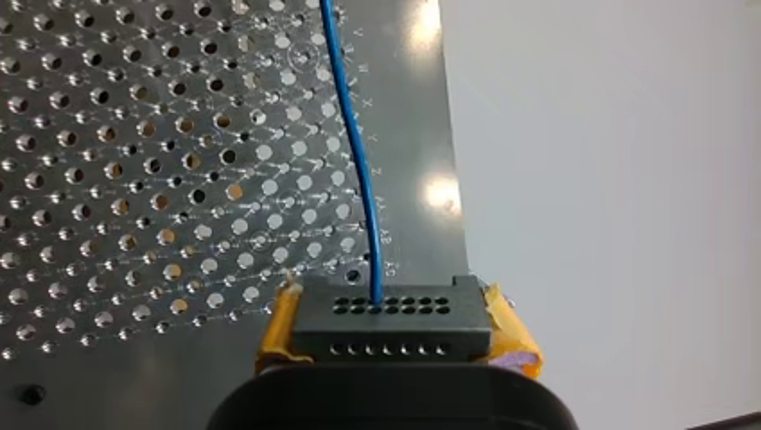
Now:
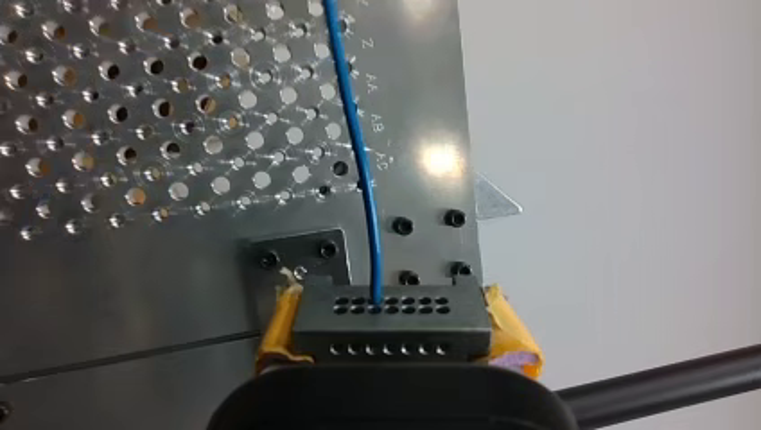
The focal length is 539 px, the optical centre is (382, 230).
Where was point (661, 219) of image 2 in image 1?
[642, 306]
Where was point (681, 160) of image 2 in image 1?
[658, 254]
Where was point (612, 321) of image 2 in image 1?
[601, 399]
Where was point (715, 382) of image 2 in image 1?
out of view
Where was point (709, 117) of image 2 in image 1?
[682, 216]
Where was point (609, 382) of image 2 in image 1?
out of view
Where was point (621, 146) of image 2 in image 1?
[603, 243]
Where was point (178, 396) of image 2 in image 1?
out of view
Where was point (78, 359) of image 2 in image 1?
out of view
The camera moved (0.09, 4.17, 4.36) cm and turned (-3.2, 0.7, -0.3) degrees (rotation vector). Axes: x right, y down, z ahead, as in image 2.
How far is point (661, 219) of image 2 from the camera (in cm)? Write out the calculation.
Match in image 1: (642, 306)
Lens distortion: small
Corrected for the turn = (642, 306) rotated by (3.2, -0.7, 0.3) degrees = (632, 276)
Parallax in y = 276 - 219 = 57 px
Pixels from centre = 276 - 230 = 46 px
Depth = (focal length × move down - pixels from centre × move ahead) / parallax = (539 × 4.17 - 46 × 4.36) / 57 = (2247.63 - 200.56) / 57 = 2047.07 / 57 = 35.9 cm
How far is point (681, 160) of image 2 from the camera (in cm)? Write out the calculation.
Match in image 1: (658, 254)
Lens distortion: small
Corrected for the turn = (658, 254) rotated by (3.2, -0.7, 0.3) degrees = (649, 225)
Parallax in y = 225 - 160 = 65 px
Pixels from centre = 225 - 230 = -5 px
Depth = (focal length × move down - pixels from centre × move ahead) / parallax = (539 × 4.17 - (-5) × 4.36) / 65 = (2247.63 - (-21.8)) / 65 = 2269.43 / 65 = 34.9 cm
